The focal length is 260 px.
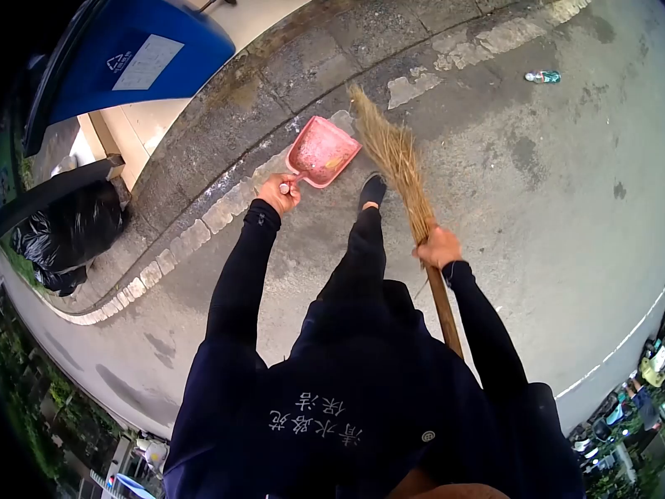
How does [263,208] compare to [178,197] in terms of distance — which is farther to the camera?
[178,197]

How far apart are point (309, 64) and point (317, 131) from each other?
1.066ft

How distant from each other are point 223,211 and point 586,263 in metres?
2.73

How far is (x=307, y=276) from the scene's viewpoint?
140.0cm

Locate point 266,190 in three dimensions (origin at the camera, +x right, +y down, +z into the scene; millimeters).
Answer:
(-130, -114, 477)

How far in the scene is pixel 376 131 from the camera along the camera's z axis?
911 millimetres

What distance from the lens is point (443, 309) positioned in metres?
0.43

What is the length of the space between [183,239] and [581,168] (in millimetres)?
2583

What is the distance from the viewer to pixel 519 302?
1454 millimetres

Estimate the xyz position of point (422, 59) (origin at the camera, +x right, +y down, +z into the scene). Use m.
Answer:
(0.374, -0.888, 0.881)

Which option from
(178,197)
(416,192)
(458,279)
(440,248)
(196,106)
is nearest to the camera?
(458,279)

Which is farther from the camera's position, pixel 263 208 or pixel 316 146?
pixel 316 146

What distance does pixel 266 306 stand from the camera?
5.106ft

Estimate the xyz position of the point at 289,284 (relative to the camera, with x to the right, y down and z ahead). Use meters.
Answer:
(-0.251, 0.201, 1.456)

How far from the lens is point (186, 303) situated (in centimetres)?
167.7

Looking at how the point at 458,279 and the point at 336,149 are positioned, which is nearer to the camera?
the point at 458,279

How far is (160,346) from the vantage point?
208.6cm

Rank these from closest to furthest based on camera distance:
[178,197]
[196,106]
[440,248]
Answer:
1. [440,248]
2. [196,106]
3. [178,197]

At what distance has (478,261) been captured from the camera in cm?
125.7

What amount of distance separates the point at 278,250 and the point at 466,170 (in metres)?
1.05

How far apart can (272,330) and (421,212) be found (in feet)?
4.56

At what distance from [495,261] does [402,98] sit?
1025 millimetres

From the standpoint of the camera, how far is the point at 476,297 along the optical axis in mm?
400
